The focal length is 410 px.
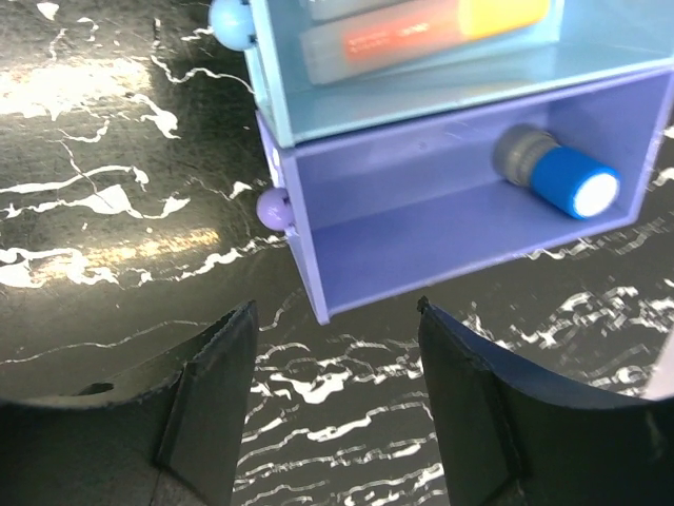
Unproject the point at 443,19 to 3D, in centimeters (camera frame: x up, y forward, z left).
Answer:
(10.7, 18.3, -4.6)

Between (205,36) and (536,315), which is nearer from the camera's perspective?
(205,36)

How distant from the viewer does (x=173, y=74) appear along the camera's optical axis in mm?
182

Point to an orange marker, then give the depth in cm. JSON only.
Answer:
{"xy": [442, 23], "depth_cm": 18.4}

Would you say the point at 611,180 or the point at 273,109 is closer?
the point at 273,109

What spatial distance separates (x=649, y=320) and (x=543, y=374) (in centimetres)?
39.4

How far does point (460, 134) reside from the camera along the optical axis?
231mm

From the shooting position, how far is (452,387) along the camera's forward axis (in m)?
0.104

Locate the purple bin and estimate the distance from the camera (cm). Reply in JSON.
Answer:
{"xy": [421, 226], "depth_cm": 22.3}

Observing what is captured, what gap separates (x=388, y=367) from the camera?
0.313 metres

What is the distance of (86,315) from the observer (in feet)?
0.737

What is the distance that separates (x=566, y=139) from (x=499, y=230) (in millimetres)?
70

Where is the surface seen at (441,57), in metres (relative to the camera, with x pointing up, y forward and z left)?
(0.098, 0.200, -0.049)

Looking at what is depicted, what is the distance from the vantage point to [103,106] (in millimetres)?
180

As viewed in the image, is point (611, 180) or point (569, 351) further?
point (569, 351)

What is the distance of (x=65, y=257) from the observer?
20.7 cm

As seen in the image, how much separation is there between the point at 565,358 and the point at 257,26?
14.94 inches

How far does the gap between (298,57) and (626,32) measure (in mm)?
145

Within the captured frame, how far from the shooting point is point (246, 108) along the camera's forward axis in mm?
197

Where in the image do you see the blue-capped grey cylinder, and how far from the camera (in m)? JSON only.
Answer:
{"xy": [558, 174], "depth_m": 0.201}
